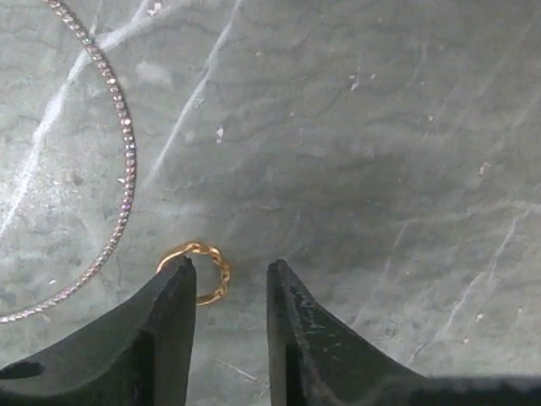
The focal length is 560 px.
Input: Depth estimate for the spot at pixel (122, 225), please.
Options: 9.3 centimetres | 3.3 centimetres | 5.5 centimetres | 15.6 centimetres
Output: 15.6 centimetres
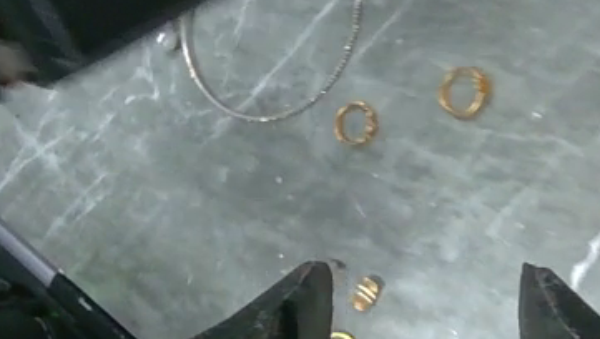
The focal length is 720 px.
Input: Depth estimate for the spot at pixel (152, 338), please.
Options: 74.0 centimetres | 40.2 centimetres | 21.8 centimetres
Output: 40.2 centimetres
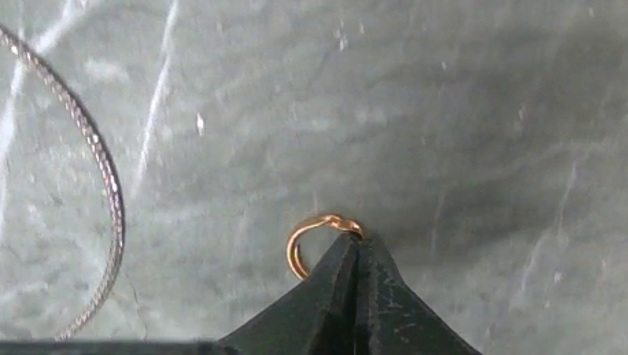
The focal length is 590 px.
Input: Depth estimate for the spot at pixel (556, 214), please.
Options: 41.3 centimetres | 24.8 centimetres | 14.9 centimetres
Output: 14.9 centimetres
